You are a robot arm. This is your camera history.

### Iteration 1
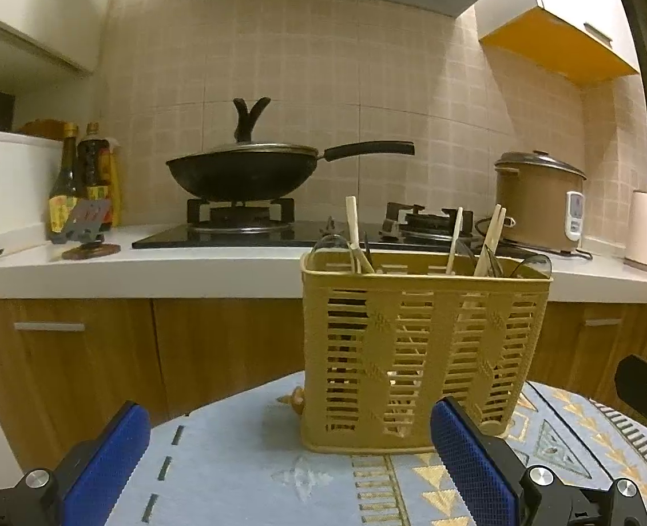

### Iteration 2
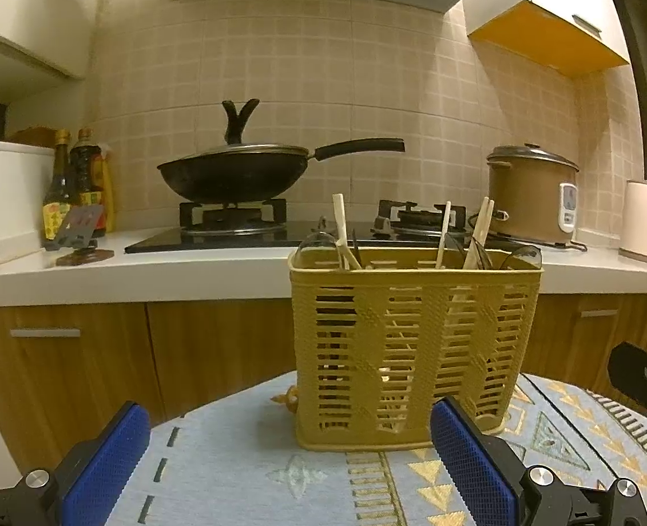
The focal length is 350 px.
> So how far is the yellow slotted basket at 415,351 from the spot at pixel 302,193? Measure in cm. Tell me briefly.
~82.0 cm
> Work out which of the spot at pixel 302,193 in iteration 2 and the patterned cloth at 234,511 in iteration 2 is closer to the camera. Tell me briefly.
The patterned cloth at 234,511 in iteration 2, it seems.
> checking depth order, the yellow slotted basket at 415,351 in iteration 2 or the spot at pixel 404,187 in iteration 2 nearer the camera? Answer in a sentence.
The closer one is the yellow slotted basket at 415,351 in iteration 2.
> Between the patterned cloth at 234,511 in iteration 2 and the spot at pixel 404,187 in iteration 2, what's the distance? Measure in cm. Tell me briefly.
Straight line: 98.9 cm.
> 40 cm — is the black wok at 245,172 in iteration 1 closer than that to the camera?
no
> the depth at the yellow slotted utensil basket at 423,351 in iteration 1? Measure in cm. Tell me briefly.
Roughly 22.7 cm from the viewpoint.
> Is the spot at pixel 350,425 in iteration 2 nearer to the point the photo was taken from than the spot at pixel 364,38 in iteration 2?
yes
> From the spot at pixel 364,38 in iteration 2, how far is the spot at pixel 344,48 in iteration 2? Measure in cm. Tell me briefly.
Around 8.1 cm.
